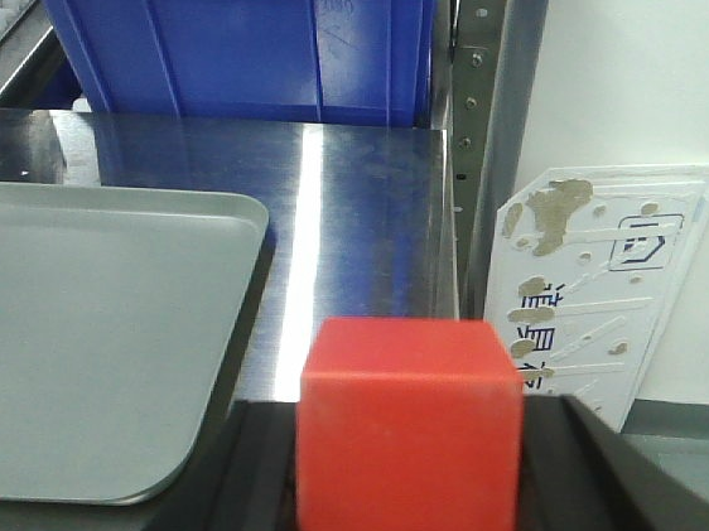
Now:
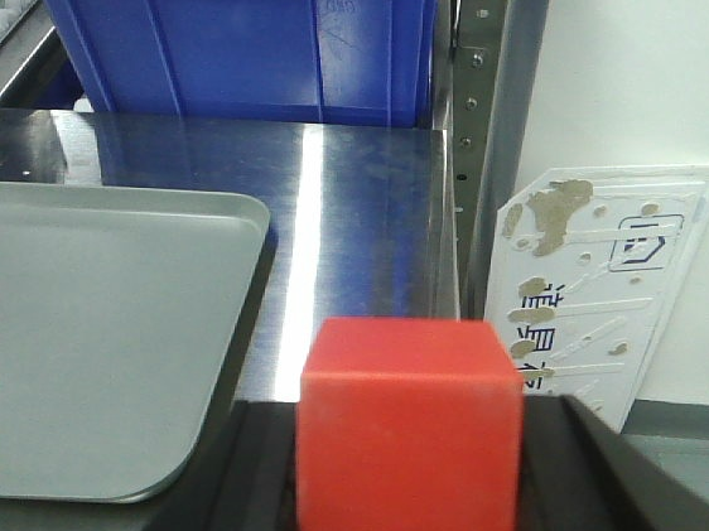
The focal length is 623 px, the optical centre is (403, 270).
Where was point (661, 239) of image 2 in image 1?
[661, 238]
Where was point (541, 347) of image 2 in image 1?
[541, 347]
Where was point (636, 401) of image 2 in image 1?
[636, 401]
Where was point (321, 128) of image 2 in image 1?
[320, 127]
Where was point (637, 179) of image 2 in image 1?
[637, 179]
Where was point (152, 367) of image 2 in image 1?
[150, 368]
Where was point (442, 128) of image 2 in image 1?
[441, 127]
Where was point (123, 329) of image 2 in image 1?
[121, 330]
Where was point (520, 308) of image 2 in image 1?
[520, 308]
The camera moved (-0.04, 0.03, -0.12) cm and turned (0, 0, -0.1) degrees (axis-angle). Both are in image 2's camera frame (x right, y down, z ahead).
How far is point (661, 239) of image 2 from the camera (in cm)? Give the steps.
Match in image 1: (661, 238)
Lens distortion: small
Without the rotation = (661, 238) rotated by (0, 0, 0.1) degrees = (661, 238)
Disparity in y = 238 - 239 = -1 px, too small to triangulate
Depth ≈ 91.3 cm
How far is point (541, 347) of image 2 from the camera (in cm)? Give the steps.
Match in image 1: (541, 347)
Lens distortion: small
Without the rotation = (541, 347) rotated by (0, 0, 0.1) degrees = (541, 347)
Disparity in x = 541 - 541 = 0 px, too small to triangulate
Depth ≈ 102.6 cm
